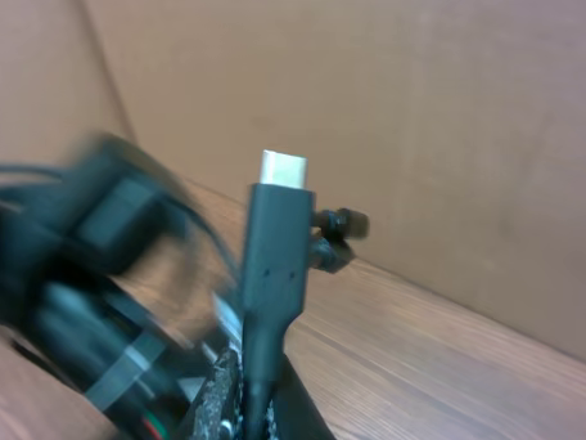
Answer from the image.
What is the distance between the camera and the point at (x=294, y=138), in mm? 672 millimeters
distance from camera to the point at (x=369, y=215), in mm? 680 millimeters
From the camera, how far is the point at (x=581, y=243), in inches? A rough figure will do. 20 inches
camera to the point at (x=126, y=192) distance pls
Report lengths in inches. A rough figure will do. 8 inches
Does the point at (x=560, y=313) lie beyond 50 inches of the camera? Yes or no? no
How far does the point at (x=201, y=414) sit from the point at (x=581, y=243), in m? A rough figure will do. 0.55 meters
